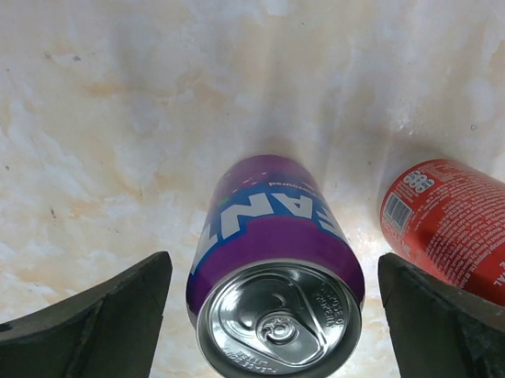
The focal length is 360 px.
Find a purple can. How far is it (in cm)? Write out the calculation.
Position in the image: (274, 287)
Edges: (191, 318), (344, 236)
Size in pixels = sqrt((344 - 191)^2 + (318 - 236)^2) = 174 px
Real size ≈ 6.0 cm
Distance = focal length * real size / size in pixels = 360 * 6.0 / 174 = 12.4 cm
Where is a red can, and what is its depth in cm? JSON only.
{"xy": [485, 237], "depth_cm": 13.4}
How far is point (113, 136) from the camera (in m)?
0.200
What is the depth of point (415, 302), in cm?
10.9
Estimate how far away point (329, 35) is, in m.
0.185
